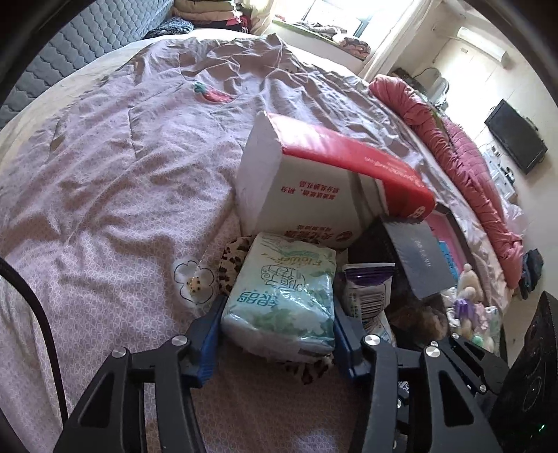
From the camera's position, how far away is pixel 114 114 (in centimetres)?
16.9

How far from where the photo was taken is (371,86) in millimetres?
873

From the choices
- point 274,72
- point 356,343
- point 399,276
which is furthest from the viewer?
point 274,72

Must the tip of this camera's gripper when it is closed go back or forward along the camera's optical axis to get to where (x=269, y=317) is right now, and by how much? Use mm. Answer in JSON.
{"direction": "back", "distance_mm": 41}

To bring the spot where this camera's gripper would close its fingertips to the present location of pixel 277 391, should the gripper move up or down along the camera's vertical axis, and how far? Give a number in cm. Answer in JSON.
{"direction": "down", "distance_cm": 5.5}

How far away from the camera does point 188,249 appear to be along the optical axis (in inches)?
5.11

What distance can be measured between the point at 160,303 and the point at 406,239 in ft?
0.593

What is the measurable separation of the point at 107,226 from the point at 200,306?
3.58 inches

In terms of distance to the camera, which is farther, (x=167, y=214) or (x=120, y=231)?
(x=167, y=214)

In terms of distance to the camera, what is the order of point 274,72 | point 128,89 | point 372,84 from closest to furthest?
point 128,89, point 274,72, point 372,84

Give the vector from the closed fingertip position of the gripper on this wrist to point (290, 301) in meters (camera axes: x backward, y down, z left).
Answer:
(0.034, -0.008, -0.007)

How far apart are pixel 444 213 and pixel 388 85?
3.063 feet

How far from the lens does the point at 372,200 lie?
0.143 metres

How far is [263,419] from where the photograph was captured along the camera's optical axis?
0.311 ft

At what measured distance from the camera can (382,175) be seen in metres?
0.137

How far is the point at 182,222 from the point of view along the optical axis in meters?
0.142

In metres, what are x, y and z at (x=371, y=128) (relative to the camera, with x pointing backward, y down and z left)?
(-0.457, -0.300, -0.246)

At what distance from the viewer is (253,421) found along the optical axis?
0.301 feet

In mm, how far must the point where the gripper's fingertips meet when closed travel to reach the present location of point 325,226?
65

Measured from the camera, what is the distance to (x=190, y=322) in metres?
0.109

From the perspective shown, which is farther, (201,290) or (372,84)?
(372,84)

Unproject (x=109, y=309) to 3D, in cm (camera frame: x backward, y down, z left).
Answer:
(-9.1, 3.8, 9.7)

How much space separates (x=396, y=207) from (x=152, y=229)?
0.616 ft

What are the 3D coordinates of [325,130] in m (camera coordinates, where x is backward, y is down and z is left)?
(-0.145, -0.088, -0.037)

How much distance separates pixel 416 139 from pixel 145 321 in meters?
1.021

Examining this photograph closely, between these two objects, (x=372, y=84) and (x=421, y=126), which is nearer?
(x=421, y=126)

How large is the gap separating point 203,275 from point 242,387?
0.237 ft
